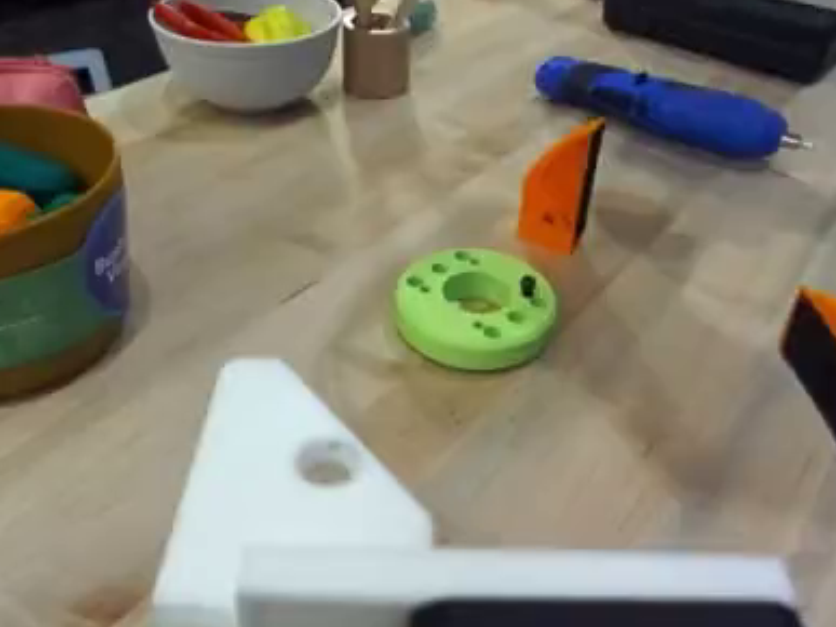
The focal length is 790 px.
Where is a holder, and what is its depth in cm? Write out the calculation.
Pixel: (376, 48)
Edge pixels: (375, 14), (375, 98)
Size in the image = 98 - 14 = 84 px
Actual size ~ 7.0 cm
Distance from the camera = focal length * actual size / size in the image = 790 * 7.0 / 84 = 65.8 cm
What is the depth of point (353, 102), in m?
0.674
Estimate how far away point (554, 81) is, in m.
0.670
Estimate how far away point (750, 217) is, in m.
0.550
